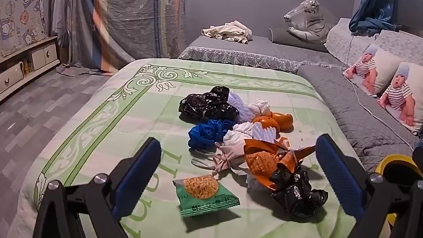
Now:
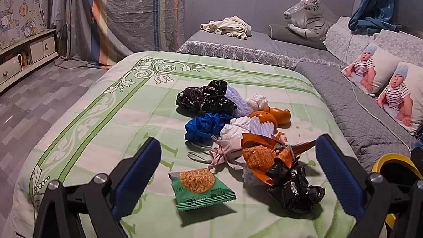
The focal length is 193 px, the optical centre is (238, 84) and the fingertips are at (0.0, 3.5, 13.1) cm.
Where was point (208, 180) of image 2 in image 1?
[212, 186]
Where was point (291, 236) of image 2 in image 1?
out of view
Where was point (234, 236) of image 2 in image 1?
out of view
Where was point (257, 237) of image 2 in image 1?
out of view
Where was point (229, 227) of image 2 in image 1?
[234, 232]
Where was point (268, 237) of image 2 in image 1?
out of view
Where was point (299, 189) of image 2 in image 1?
[302, 193]
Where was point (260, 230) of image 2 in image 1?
[265, 234]
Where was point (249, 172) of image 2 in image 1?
[253, 178]
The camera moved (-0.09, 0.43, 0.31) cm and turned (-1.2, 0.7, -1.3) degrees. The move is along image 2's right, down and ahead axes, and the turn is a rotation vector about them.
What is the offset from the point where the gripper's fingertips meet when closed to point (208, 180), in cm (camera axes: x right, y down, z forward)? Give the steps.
In image 1: (212, 186)
Lens distortion: too large to triangulate
Depth by eye: about 23.3 cm
Right of the camera: about -4.0 cm
Down from the camera: about 12.8 cm
From the fingertips = (right, down, depth) - fingertips = (-4.0, 12.8, 23.3) - (0.0, 3.5, 13.1) = (-4.0, 9.3, 10.2) cm
Is that point where the fingertips would close? no
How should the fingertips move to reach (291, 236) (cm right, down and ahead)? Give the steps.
In image 1: out of view, so can't triangulate
Depth by eye: about 18.6 cm
Right of the camera: about 7.0 cm
Down from the camera: about 19.9 cm
From the fingertips = (right, down, depth) - fingertips = (7.0, 19.9, 18.6) - (0.0, 3.5, 13.1) = (7.0, 16.4, 5.5) cm
Is that point where the fingertips would close? no
